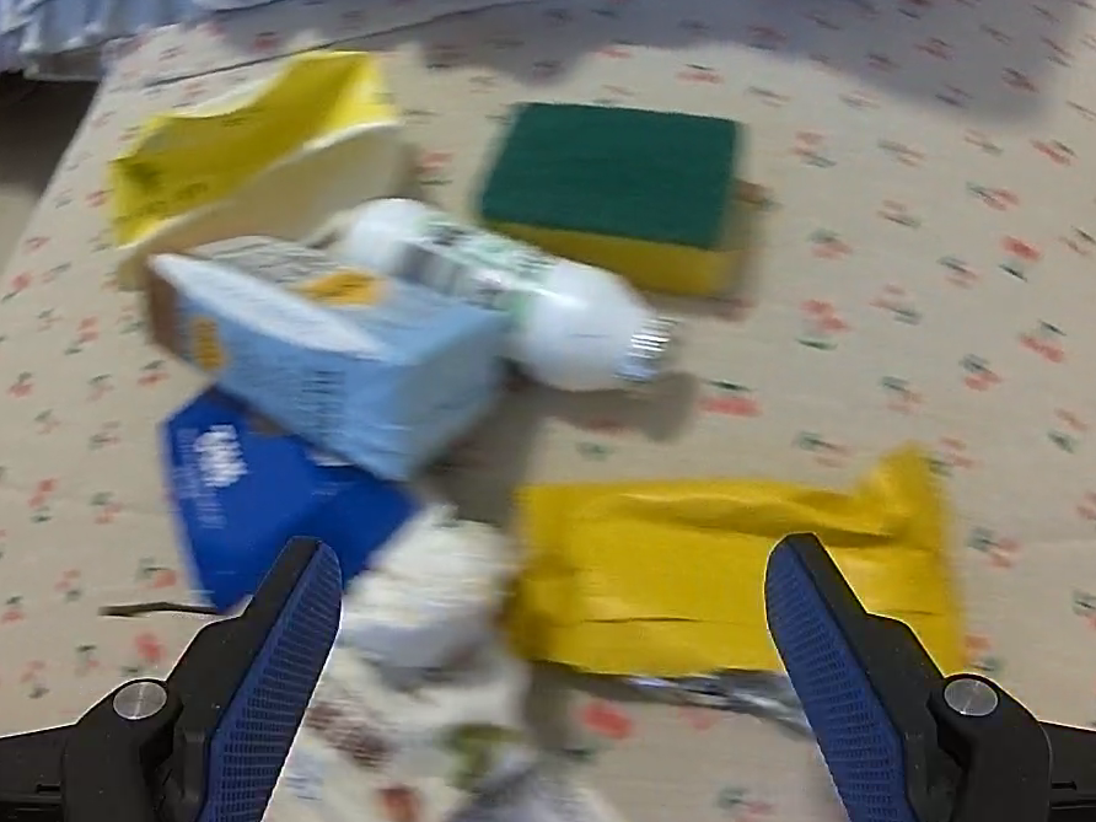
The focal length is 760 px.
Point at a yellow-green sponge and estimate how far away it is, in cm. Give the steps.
Location: (601, 184)
Edge pixels: (483, 182), (729, 209)
Apparent size = √((729 − 483)² + (209 − 182)²) = 247 px
Physical size ≈ 8.4 cm
Distance from the camera = focal length × physical size / apparent size = 760 × 8.4 / 247 = 25.8 cm
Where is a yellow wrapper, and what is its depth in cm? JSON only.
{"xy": [643, 578], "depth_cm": 18.9}
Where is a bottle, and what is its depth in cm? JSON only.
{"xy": [581, 328], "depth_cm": 22.2}
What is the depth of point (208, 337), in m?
0.215
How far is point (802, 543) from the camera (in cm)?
10.4
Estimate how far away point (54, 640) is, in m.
0.220
